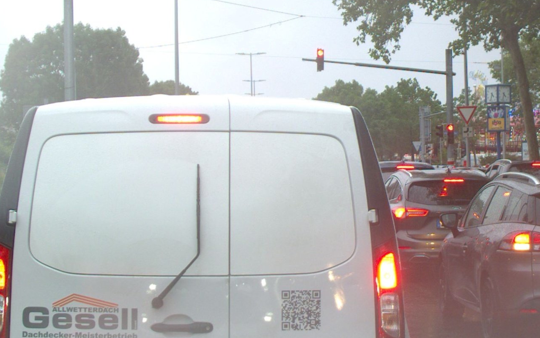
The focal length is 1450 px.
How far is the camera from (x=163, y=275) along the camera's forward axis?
5498mm

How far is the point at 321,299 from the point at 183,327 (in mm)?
531

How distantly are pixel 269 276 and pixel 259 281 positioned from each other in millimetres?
45

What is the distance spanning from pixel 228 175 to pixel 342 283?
60 cm

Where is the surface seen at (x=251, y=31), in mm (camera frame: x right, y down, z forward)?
(-70, -515, 5482)

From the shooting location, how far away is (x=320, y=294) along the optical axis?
5.51 m

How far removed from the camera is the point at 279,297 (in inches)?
216

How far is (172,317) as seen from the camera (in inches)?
215

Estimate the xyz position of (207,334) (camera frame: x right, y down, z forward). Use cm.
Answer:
(-24, 62, 548)

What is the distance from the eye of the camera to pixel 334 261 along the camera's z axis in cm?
550

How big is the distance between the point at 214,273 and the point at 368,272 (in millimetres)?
586

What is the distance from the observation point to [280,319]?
18.1 ft

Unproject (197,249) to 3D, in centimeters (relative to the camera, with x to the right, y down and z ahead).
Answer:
(-27, 30, 549)

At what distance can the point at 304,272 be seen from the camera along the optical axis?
551cm

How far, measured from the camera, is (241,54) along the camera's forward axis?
18.2 ft

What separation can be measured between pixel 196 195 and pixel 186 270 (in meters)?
0.28

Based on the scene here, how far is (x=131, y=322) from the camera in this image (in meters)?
5.48

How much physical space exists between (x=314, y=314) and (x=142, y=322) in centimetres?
65
